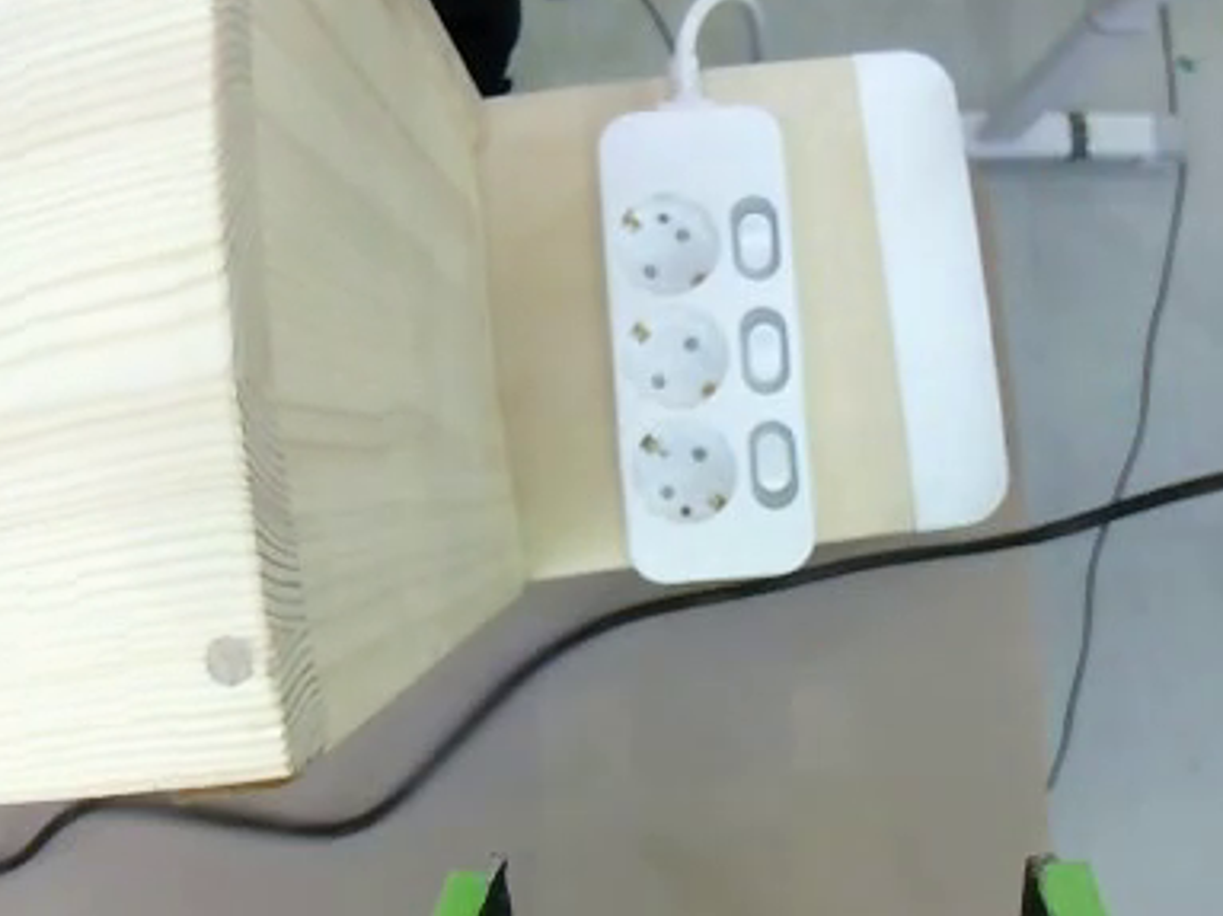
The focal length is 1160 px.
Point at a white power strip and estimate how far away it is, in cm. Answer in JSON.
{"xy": [694, 186], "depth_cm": 40.4}
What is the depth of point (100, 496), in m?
0.162
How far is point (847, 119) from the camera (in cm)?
44.3
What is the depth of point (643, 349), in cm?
40.9
